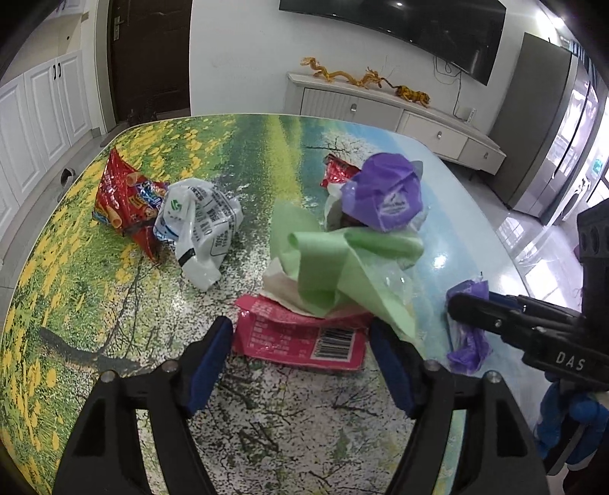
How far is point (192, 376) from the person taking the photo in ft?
0.222

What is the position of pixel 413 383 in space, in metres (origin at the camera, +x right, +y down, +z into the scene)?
(0.039, 0.044, 0.066)

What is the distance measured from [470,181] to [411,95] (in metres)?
0.937

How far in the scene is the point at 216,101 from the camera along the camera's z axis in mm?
1153

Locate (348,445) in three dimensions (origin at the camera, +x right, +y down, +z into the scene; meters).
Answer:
(0.025, 0.103, 0.095)

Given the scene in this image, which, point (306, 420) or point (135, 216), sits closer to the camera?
point (306, 420)

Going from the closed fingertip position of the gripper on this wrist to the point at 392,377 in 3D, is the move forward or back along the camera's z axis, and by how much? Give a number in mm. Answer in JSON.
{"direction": "back", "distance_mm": 51}

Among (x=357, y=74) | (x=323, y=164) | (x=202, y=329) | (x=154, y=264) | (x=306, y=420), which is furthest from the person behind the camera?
(x=357, y=74)

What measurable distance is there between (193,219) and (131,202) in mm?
59

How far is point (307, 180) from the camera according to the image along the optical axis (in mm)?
233

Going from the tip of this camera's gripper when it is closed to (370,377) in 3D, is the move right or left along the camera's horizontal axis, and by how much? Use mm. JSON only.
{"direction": "right", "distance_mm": 41}

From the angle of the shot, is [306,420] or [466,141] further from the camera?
[466,141]

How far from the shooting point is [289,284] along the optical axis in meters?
0.119

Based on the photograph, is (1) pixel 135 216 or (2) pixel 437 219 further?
(2) pixel 437 219

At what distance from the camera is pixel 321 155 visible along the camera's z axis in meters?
0.272

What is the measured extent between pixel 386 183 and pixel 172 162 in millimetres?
245

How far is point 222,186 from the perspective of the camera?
21.1 cm

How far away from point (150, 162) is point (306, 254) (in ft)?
0.843

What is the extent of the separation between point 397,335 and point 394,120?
1407mm

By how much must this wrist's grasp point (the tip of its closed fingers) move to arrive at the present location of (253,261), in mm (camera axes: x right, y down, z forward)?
(-33, -31, 32)

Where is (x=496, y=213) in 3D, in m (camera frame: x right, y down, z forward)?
(1.502, -0.338, 1.306)

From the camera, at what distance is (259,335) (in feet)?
0.396

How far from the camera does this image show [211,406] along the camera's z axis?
0.329 feet

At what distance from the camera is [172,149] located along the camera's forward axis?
250 millimetres

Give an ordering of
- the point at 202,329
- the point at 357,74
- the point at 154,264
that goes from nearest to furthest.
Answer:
the point at 202,329, the point at 154,264, the point at 357,74

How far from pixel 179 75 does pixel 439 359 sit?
226.5 centimetres

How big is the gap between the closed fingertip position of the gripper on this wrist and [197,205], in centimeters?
9.8
